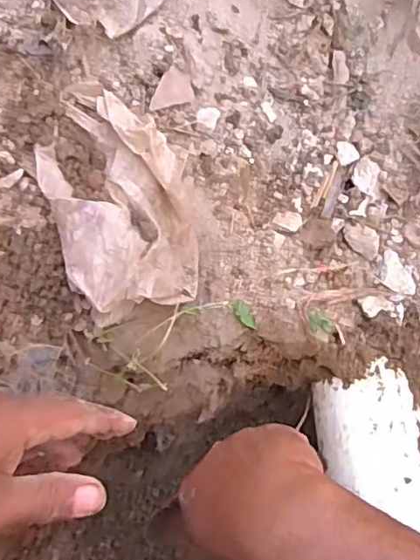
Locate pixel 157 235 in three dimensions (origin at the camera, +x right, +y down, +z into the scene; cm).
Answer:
(-4.1, -3.6, 47.5)

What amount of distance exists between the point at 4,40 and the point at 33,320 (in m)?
0.223

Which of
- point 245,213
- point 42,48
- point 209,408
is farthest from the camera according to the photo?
point 209,408

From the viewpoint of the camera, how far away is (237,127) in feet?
1.855

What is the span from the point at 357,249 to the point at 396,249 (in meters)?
0.048

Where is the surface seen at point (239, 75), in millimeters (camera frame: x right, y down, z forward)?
(30, -203, 566)

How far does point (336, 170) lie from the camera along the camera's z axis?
0.588 meters

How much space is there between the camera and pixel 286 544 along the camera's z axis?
0.297 meters

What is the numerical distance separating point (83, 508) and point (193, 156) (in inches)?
12.64

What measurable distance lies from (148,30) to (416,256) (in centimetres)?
34.4

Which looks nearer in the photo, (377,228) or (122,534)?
(377,228)

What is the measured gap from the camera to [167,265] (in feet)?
1.643

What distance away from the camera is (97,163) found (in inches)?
18.69

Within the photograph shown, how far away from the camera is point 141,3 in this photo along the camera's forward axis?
0.502 m

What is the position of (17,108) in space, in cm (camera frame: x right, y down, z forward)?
(-15.4, -13.9, 47.9)

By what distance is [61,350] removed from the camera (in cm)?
49.5

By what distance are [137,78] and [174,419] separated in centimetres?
36.9

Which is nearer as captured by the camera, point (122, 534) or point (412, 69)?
point (412, 69)

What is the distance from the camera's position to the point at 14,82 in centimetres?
48.2

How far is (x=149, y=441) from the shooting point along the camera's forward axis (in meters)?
0.685

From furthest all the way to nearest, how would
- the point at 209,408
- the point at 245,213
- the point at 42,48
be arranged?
1. the point at 209,408
2. the point at 245,213
3. the point at 42,48

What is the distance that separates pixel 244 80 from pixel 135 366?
292 mm
